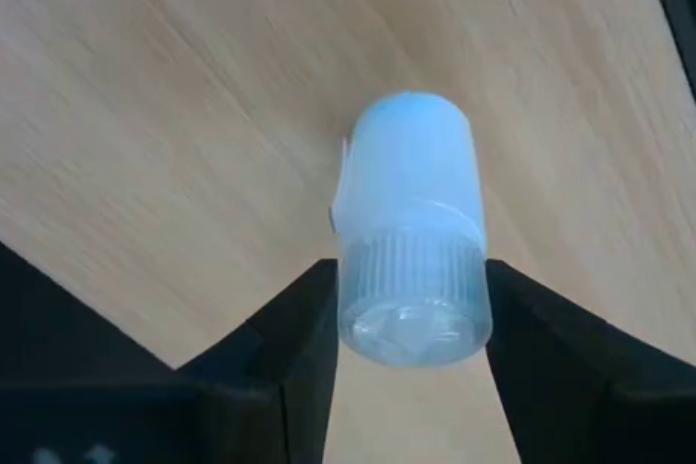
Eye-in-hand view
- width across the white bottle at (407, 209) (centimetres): 3.2
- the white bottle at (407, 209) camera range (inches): 4.0
